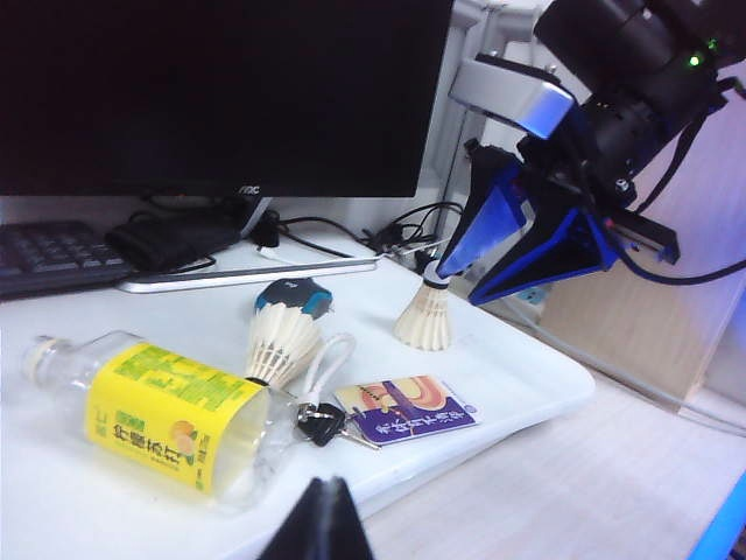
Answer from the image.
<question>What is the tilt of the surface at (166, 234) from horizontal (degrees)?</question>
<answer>16°</answer>
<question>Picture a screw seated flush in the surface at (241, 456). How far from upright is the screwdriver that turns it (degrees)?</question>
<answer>79°</answer>
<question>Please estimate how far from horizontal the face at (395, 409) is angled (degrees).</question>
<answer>1°</answer>
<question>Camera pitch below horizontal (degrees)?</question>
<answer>21°</answer>
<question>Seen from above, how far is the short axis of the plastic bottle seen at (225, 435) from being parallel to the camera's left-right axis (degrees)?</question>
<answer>79°</answer>
